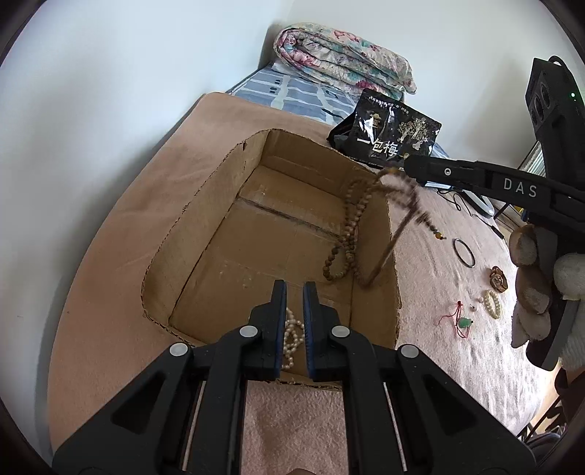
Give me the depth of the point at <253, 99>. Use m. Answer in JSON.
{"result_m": 0.522}
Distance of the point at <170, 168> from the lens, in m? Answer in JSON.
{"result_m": 0.261}
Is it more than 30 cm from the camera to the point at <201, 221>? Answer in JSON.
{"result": false}
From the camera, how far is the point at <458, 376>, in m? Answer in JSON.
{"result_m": 0.183}
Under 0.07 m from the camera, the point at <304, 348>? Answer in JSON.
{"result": false}
